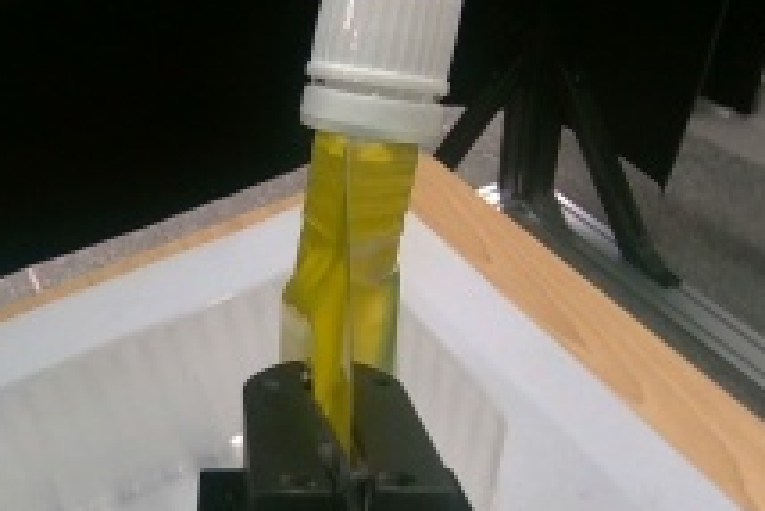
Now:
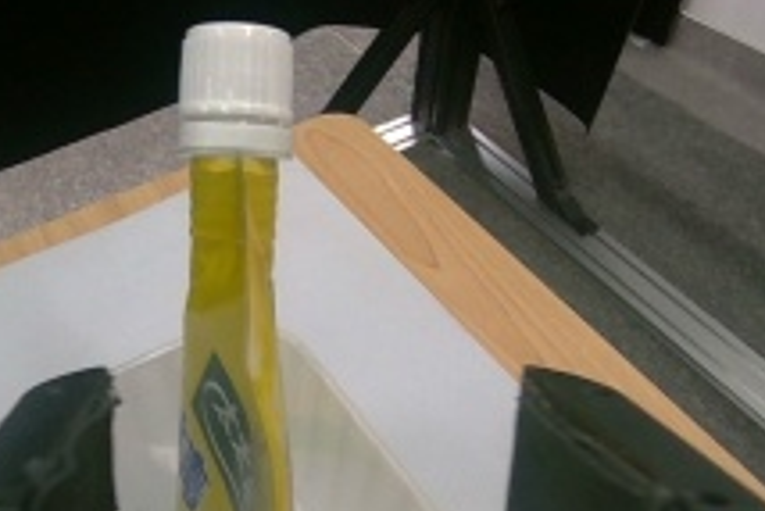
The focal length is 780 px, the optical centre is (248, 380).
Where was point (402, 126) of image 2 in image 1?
[490, 194]
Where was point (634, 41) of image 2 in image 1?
[718, 110]
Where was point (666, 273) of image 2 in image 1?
[751, 323]
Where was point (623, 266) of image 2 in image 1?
[707, 316]
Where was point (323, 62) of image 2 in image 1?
hidden
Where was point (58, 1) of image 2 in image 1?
[182, 89]
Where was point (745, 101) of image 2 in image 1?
out of view
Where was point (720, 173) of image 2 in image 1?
out of view
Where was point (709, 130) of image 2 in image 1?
out of view
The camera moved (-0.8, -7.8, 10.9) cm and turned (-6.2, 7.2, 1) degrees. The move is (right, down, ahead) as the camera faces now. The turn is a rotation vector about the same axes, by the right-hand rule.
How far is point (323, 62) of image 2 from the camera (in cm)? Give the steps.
Match in image 1: hidden, so can't triangulate
Depth ~ 150.5 cm
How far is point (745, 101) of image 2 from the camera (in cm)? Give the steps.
Match in image 1: out of view, so can't triangulate
Depth ~ 146.9 cm
